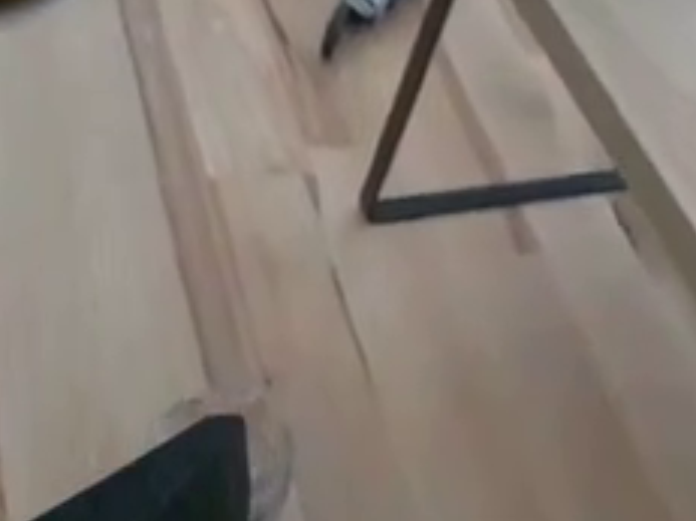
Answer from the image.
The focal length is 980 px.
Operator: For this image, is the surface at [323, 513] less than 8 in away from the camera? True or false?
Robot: false
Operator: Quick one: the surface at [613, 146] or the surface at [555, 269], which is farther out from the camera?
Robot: the surface at [555, 269]
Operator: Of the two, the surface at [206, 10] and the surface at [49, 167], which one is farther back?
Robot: the surface at [206, 10]
